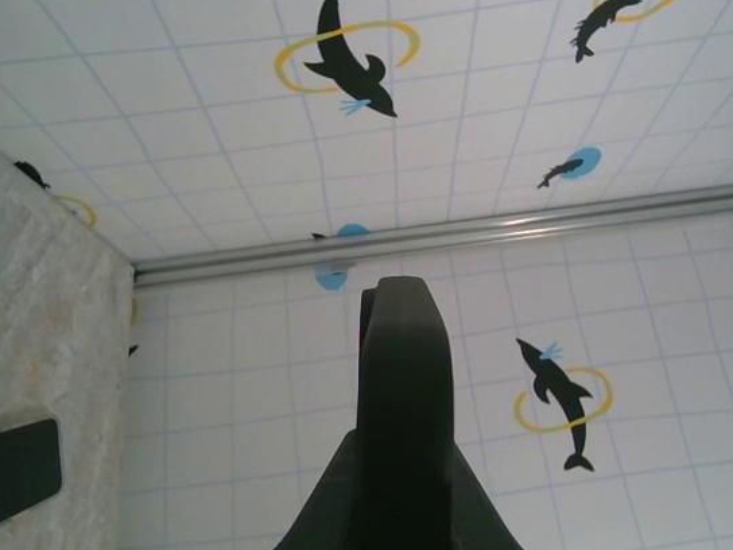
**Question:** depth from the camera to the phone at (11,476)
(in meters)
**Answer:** 0.442 m

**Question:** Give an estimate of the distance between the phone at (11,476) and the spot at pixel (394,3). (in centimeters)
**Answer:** 49.4 cm

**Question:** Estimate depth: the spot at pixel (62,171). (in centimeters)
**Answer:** 56.9 cm

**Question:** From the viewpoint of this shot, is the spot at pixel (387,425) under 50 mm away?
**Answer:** No

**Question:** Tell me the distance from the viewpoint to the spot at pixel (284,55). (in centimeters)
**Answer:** 45.7 cm

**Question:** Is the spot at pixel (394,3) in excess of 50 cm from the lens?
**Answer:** No

